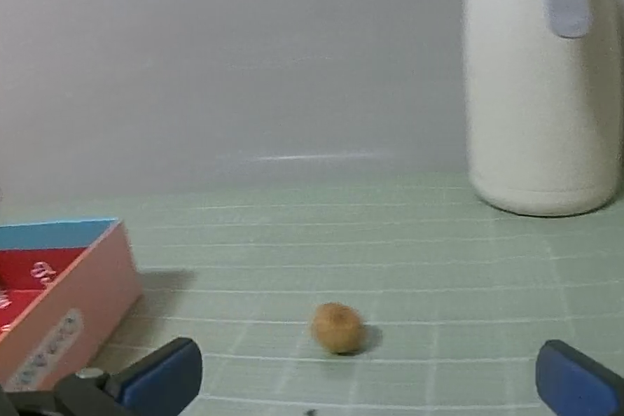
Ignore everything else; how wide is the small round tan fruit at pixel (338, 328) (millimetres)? 28 millimetres.
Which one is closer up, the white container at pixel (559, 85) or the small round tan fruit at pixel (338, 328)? The small round tan fruit.
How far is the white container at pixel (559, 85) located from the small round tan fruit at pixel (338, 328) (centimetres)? 22.7 centimetres.
